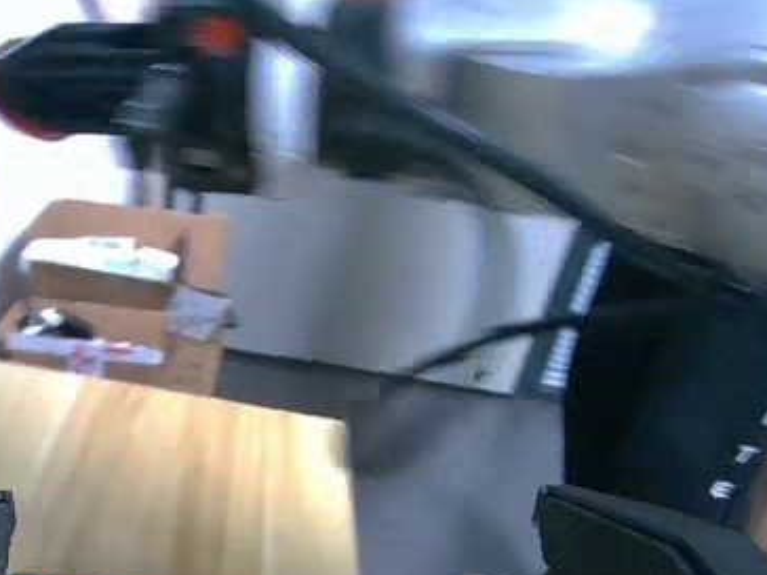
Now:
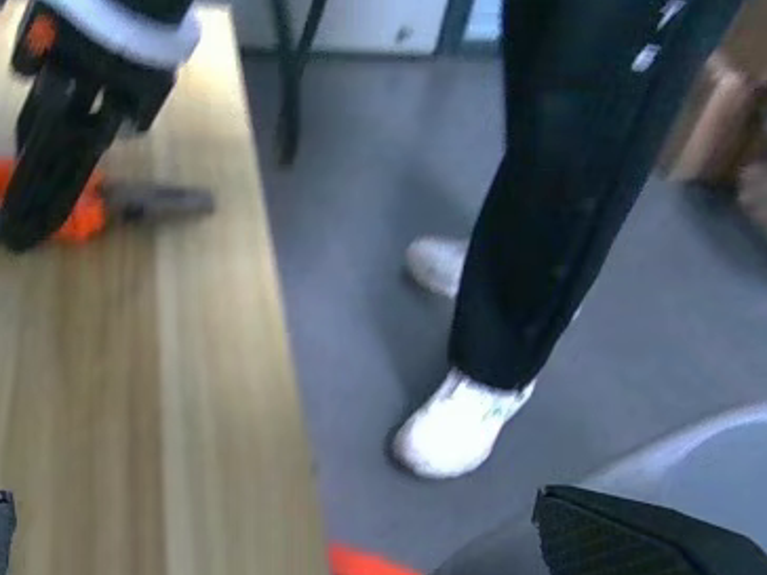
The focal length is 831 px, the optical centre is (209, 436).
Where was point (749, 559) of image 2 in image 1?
on the gripper
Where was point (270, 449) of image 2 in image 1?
out of view
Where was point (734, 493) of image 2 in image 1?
out of view
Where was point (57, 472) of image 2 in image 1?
out of view
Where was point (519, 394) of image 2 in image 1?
out of view
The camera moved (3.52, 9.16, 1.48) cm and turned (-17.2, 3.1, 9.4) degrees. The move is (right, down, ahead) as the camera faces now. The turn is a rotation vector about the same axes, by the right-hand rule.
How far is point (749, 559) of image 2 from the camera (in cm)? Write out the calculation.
Match in image 1: it moves with the camera, so can't triangulate
Estimated depth ≈ 7.5 cm
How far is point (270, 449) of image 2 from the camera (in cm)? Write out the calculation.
Match in image 1: out of view, so can't triangulate
Estimated depth ≈ 30.0 cm
